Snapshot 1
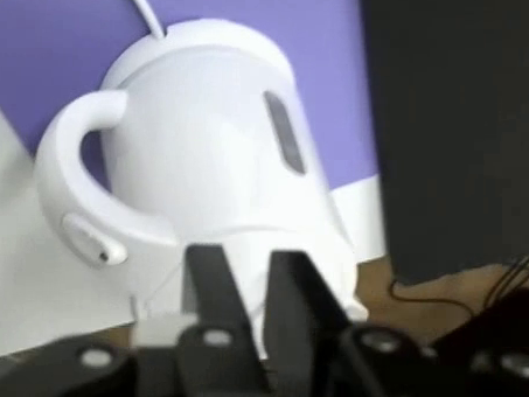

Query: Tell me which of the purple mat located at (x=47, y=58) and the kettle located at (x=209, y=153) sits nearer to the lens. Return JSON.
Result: {"value": "kettle"}
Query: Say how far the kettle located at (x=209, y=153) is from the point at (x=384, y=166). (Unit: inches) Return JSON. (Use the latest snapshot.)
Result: {"value_in": 9.1}
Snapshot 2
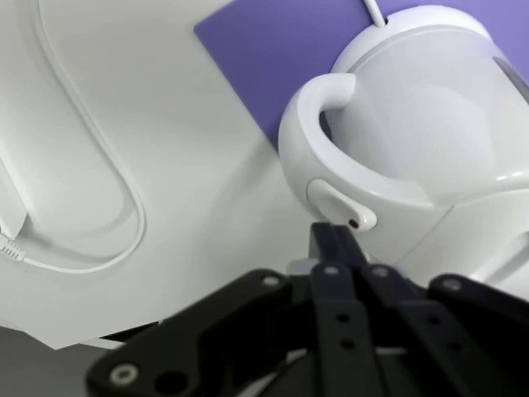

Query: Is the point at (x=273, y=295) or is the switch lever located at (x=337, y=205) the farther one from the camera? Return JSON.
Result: {"value": "switch lever located at (x=337, y=205)"}
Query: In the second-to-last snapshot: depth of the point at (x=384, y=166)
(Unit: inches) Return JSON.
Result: {"value_in": 26.1}
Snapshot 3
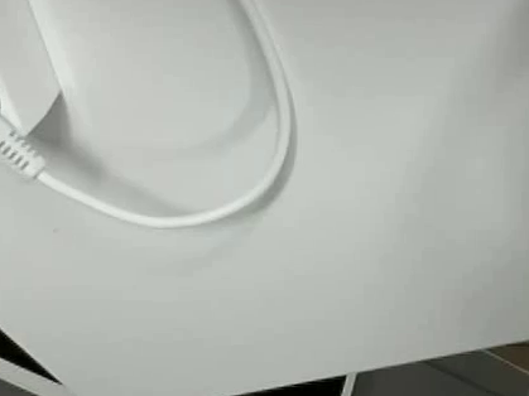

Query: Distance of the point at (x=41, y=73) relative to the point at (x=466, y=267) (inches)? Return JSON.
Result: {"value_in": 9.3}
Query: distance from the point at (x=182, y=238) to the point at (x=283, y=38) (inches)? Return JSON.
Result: {"value_in": 6.3}
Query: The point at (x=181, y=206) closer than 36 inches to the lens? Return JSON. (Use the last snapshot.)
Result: {"value": true}
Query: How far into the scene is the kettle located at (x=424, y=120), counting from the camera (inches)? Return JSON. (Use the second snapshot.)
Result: {"value_in": 9.5}
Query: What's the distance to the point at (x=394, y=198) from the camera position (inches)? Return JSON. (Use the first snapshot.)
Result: {"value_in": 27.1}
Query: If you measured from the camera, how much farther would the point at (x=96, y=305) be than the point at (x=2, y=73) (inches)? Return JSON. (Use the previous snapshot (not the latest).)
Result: {"value_in": 9.2}
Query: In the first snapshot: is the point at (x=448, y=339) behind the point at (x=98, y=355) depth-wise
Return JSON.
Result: {"value": true}
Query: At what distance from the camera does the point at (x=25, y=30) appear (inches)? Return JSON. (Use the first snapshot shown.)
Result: {"value_in": 20.5}
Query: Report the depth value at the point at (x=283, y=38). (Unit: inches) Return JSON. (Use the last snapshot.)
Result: {"value_in": 17.3}
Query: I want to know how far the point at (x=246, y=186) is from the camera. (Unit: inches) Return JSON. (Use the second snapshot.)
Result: {"value_in": 17.1}
